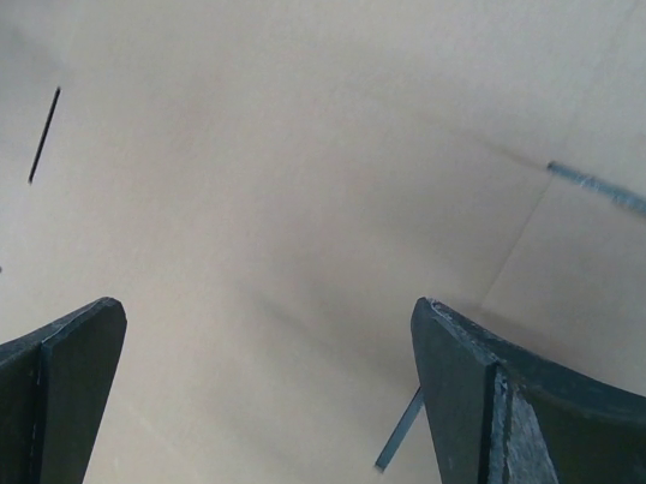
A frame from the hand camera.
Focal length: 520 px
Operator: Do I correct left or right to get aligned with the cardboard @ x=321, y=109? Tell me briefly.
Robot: Relative to my fingers, the cardboard @ x=321, y=109 is on my right.
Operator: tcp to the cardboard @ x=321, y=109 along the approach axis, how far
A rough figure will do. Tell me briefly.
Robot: Looking down the gripper's axis, the fingertips are behind the cardboard @ x=321, y=109 by 4 in.
